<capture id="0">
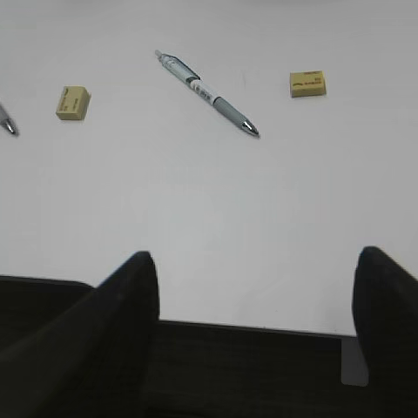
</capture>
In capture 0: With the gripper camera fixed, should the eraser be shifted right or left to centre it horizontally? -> left
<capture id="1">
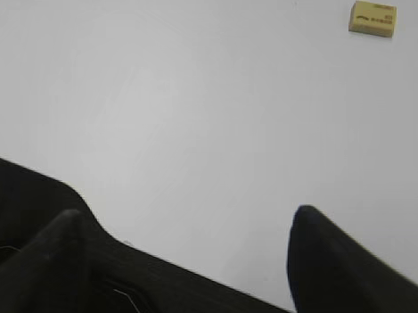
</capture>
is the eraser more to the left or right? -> right
